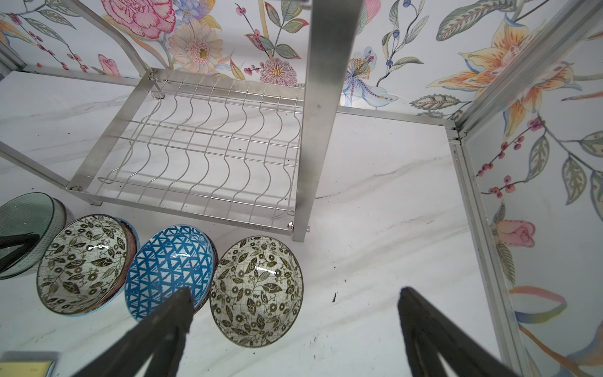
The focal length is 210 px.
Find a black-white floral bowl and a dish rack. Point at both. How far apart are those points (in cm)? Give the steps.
Black-white floral bowl: pixel (256, 296), depth ≈ 30.2 cm
Dish rack: pixel (198, 151), depth ≈ 44.0 cm
Offset across the image ≈ 25.7 cm
Depth offset = 44.0 − 30.2 = 13.8 cm
Distance = √(offset across the image² + depth offset²) = √(25.7² + 13.8²) = 29.2 cm
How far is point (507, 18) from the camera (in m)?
0.350
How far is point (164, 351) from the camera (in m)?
0.079
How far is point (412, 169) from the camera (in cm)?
43.4
